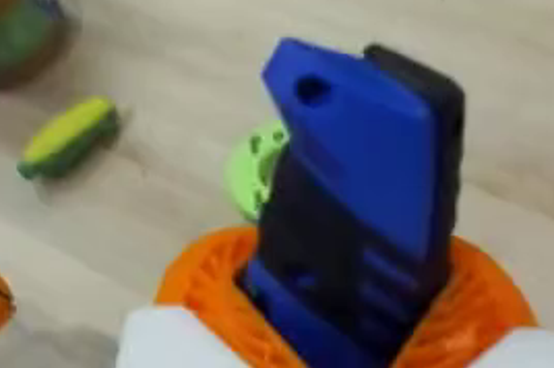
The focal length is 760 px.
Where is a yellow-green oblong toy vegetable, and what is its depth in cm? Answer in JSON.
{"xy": [63, 145], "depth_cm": 61.8}
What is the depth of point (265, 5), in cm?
68.8
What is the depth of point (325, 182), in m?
0.168
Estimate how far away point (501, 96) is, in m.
0.605
